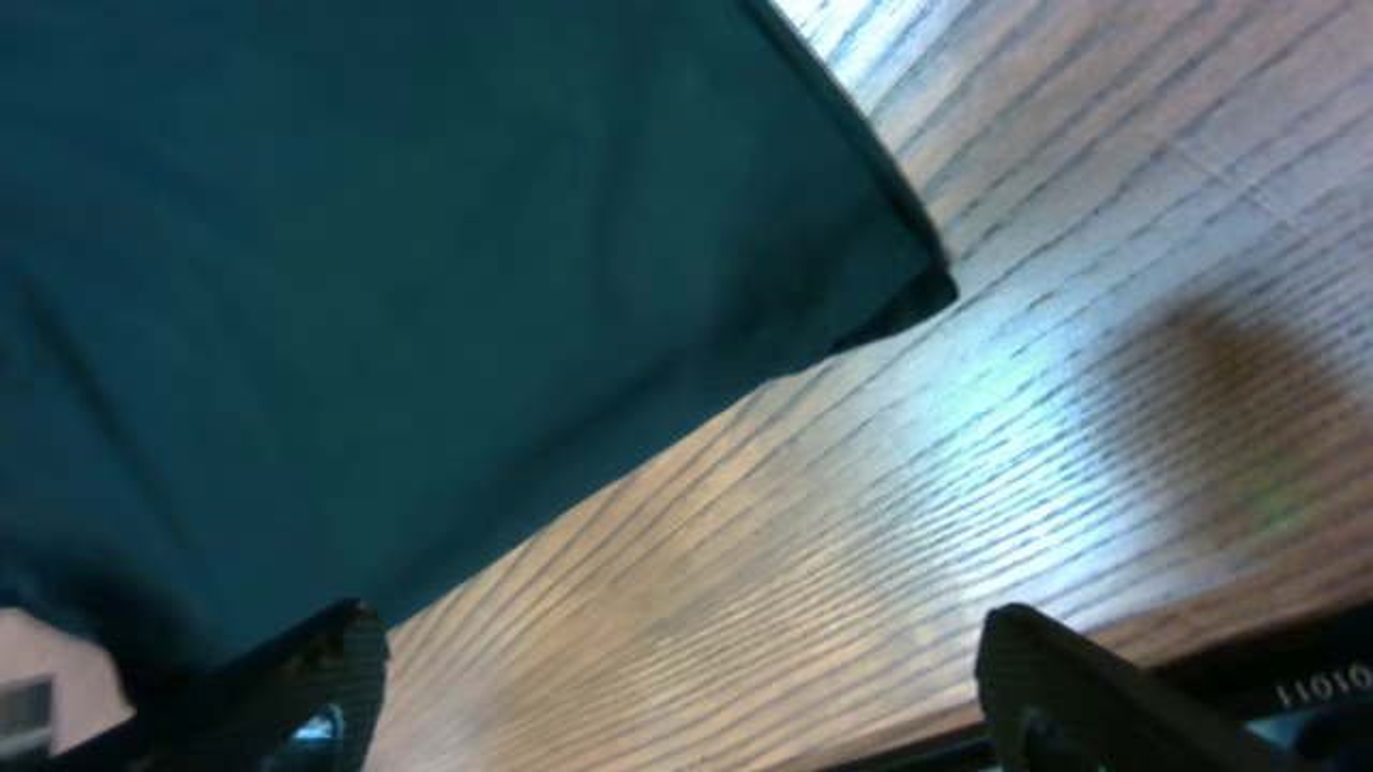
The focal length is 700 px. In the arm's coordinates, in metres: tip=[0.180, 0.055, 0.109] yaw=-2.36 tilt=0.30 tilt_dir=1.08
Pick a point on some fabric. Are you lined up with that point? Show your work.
Fabric: at (425, 239)
Spot straight below the gripper: (805, 309)
Offset right in the picture ≈ -0.122 m
Offset up in the picture ≈ 0.007 m
Picture right, in the arm's axes = (cos(yaw), sin(yaw)) = (cos(-2.36), sin(-2.36)) = (-0.710, -0.704)
Picture up, in the arm's axes = (-sin(yaw), cos(yaw)) = (0.704, -0.710)
Move = offset right × picture right + offset up × picture up = -0.122 × (-0.710, -0.704) + 0.007 × (0.704, -0.710) = (0.092, 0.081) m
Target = tip + move = (0.180, 0.055) + (0.092, 0.081) = (0.272, 0.136) m
Distance to move = √(0.092² + 0.081²) = 0.123 m
Lined up (within 0.02 m)? 0.123 ≥ 0.02, so no
